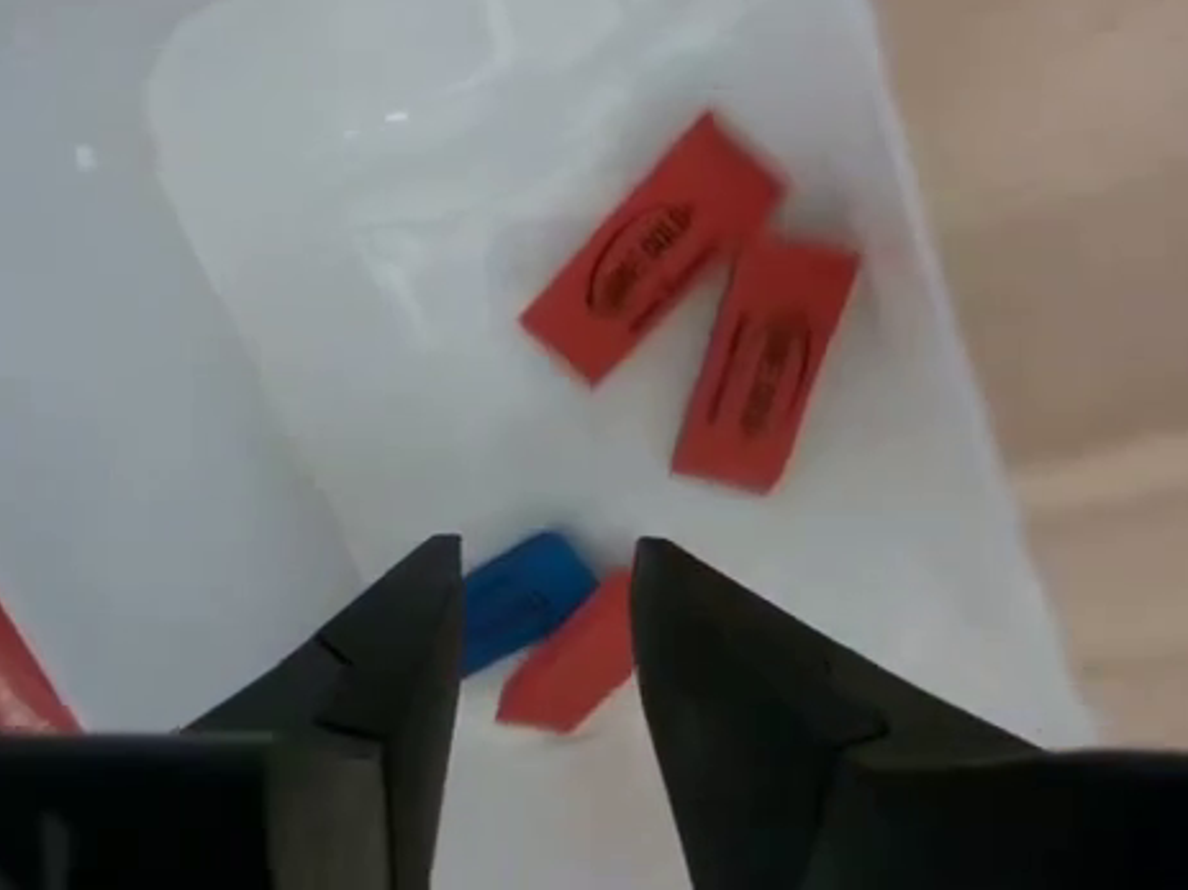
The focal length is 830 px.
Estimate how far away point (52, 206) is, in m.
0.147
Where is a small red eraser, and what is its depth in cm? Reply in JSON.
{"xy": [794, 275], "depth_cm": 14.1}
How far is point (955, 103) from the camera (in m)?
0.137
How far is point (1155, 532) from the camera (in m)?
0.153
